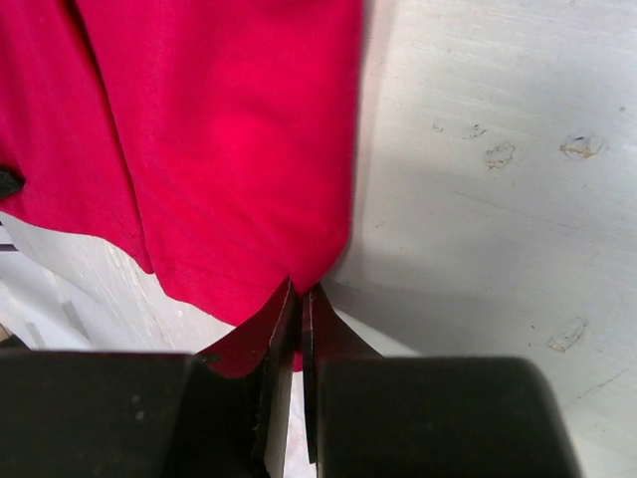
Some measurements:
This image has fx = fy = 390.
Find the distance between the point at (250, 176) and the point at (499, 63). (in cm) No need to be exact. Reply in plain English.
Roughly 8 cm.

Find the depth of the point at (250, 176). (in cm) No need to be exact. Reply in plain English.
It's about 13 cm away.

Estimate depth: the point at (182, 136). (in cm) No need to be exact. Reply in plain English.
13 cm, roughly.

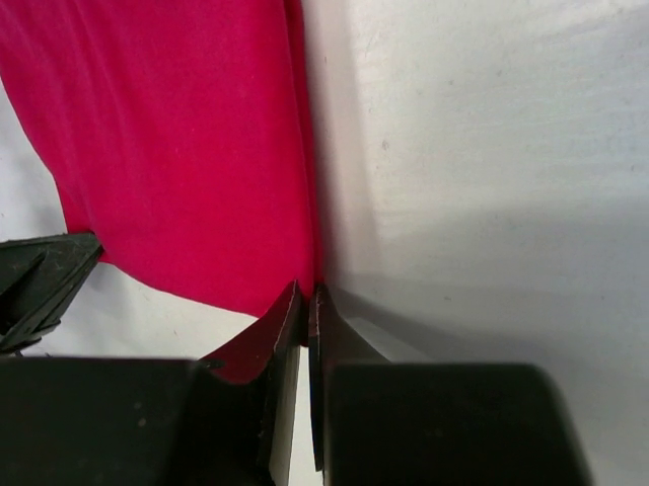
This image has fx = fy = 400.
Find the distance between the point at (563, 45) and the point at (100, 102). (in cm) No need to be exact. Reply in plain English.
Roughly 20 cm.

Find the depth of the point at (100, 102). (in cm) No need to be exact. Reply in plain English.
It's about 20 cm away.

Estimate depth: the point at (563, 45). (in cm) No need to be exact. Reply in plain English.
8 cm, roughly.

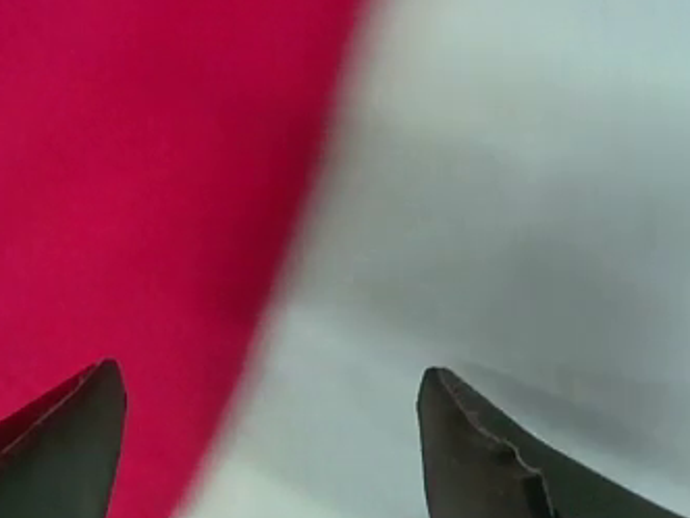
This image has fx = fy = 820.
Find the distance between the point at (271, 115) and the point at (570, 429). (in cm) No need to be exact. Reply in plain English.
Roughly 8 cm.

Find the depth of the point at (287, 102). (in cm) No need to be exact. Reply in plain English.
It's about 15 cm away.

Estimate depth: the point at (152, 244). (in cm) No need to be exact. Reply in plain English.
18 cm, roughly.

